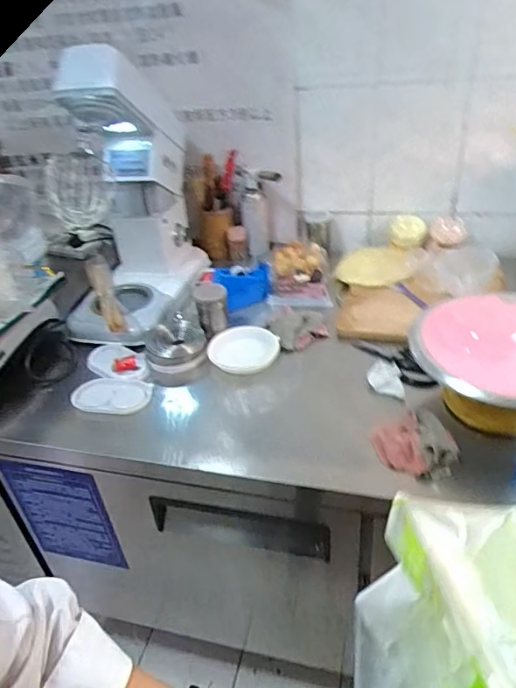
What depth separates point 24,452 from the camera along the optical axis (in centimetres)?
88.2

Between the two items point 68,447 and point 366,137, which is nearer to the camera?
point 68,447

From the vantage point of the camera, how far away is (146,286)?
116.0cm

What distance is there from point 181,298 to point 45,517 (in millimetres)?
524

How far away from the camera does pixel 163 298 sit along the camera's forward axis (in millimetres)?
1119

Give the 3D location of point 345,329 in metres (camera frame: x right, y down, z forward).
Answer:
(0.179, -0.029, 1.051)

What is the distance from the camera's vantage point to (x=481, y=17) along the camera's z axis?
1.109 meters

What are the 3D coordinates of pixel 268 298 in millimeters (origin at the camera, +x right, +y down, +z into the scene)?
(23, -101, 1160)

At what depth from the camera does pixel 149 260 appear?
126.7 cm

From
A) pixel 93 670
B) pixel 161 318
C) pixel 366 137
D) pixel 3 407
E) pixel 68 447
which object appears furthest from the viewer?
pixel 366 137

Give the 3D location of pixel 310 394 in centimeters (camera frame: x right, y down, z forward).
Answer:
(9.7, 9.2, 94.2)

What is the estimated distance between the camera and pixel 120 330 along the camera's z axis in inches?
41.55

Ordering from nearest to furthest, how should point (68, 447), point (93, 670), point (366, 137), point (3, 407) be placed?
point (93, 670) → point (68, 447) → point (3, 407) → point (366, 137)

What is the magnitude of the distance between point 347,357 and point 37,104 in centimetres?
92.3

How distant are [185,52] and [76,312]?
605mm

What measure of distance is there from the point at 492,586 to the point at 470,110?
1066mm

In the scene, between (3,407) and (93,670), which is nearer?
(93,670)

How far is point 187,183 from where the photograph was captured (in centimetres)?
128.7

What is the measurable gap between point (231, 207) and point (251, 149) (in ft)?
0.527

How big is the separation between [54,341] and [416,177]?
92.4 cm

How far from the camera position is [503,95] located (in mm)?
1113

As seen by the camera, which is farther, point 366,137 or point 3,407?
point 366,137

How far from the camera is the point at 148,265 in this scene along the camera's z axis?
1.284 m
